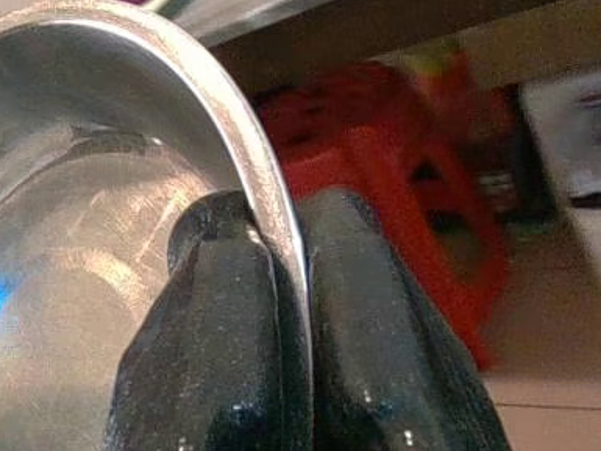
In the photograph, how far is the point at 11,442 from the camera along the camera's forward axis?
0.15 metres

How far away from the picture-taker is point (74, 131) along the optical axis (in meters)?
0.16

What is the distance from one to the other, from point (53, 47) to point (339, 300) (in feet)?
0.31

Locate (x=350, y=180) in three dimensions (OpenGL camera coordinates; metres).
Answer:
(0.069, 0.066, -0.920)

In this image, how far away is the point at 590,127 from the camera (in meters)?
1.06

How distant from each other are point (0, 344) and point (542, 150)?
1064 millimetres

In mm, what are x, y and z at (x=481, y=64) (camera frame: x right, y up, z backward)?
(308, 278, -1106)

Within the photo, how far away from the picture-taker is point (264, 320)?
67mm

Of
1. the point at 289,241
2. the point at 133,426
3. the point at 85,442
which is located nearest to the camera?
the point at 133,426

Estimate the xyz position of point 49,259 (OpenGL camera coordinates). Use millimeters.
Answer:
(-66, -9, -160)

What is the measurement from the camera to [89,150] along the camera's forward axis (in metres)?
0.16

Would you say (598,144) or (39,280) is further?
(598,144)

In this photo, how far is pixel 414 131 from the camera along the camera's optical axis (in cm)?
99.2

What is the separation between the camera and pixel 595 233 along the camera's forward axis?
955 millimetres

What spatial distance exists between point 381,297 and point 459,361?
1.0cm

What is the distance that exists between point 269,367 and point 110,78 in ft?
0.30

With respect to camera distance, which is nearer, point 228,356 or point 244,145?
point 228,356

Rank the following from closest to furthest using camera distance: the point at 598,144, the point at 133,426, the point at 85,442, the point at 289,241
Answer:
the point at 133,426, the point at 289,241, the point at 85,442, the point at 598,144

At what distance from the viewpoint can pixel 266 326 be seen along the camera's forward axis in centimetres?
6.6

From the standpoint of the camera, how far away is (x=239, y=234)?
0.08m

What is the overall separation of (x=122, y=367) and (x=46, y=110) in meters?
0.11

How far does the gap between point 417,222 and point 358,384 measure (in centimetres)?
90.8

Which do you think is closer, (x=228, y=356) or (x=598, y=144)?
(x=228, y=356)
